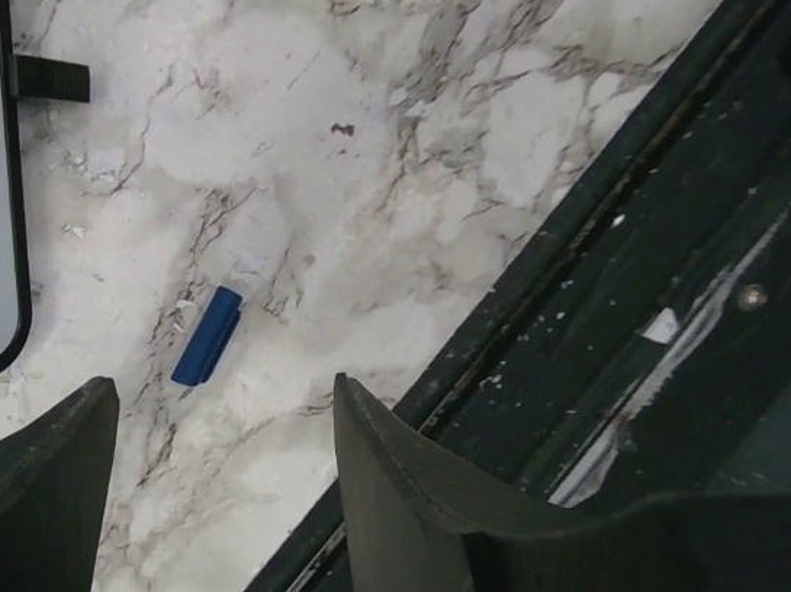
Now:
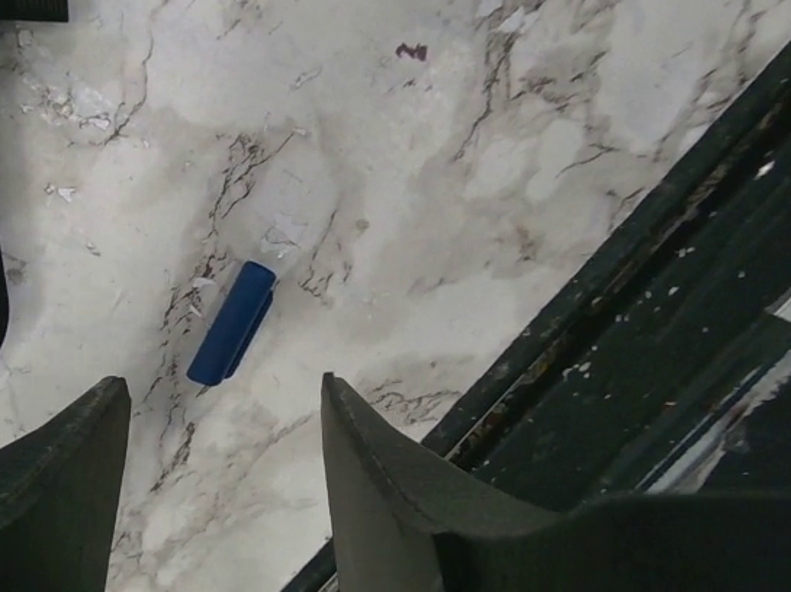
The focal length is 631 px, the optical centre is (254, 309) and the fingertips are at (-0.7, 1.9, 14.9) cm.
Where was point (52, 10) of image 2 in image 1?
[79, 94]
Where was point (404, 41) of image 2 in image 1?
[336, 122]
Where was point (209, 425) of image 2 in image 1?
[188, 426]
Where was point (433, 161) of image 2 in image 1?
[363, 211]
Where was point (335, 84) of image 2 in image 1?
[286, 152]
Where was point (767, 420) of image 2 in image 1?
[648, 423]
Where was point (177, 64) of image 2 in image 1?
[167, 136]
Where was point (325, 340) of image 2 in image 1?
[283, 353]
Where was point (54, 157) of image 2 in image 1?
[71, 203]
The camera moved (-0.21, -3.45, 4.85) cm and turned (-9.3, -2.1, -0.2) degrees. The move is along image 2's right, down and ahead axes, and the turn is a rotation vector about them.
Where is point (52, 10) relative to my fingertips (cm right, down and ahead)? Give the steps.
Same point in image 1: (79, 94)
Lens distortion: small
Corrected for the turn = (79, 94) rotated by (9.3, 2.1, 0.2) degrees = (93, -26)
Parallax in x = 93 - 52 = 41 px
Pixels from centre = 93 - 254 = -161 px
Depth = (focal length · move right - pixels from centre · move ahead) / parallax = (631 · (-0.21) - (-161) · 4.85) / 41 = (-132.51 - (-780.85)) / 41 = 648.34 / 41 = 15.8 cm
Right of the camera = (x - centre x) · depth / focal length = (52 - 254) · 15.8 / 631 = -5.1 cm
Down from the camera = (y - centre y) · depth / focal length = (10 - 309) · 15.8 / 631 = -7.5 cm
Offset = (right, down, depth) - fingertips = (-5.1, -7.5, 15.8) - (-0.7, 1.9, 14.9) = (-4.4, -9.4, 0.9) cm
Between the fingers? no
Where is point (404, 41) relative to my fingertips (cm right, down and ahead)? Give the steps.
Same point in image 1: (336, 122)
Lens distortion: small
Corrected for the turn = (336, 122) rotated by (9.3, 2.1, 0.2) degrees = (367, 3)
Parallax in y = 3 - 41 = -38 px
Pixels from centre = 3 - 309 = -306 px
Depth = (focal length · move down - pixels from centre · move ahead) / parallax = (631 · (-3.45) - (-306) · 4.85) / (-38) = (-2176.95 - (-1484.1)) / (-38) = -692.85 / (-38) = 18.2 cm
Right of the camera = (x - centre x) · depth / focal length = (404 - 254) · 18.2 / 631 = 4.3 cm
Down from the camera = (y - centre y) · depth / focal length = (41 - 309) · 18.2 / 631 = -7.7 cm
Offset = (right, down, depth) - fingertips = (4.3, -7.7, 18.2) - (-0.7, 1.9, 14.9) = (5.0, -9.6, 3.3) cm
Between the fingers? no
